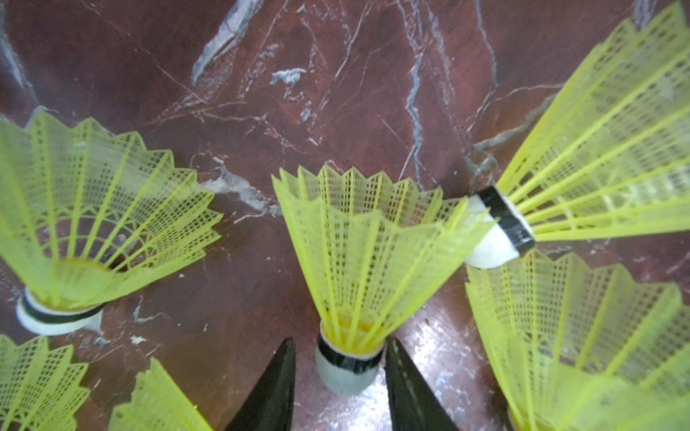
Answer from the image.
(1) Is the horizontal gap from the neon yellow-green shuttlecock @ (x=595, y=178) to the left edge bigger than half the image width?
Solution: yes
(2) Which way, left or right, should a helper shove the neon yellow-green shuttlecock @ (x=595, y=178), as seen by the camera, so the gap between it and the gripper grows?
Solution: right
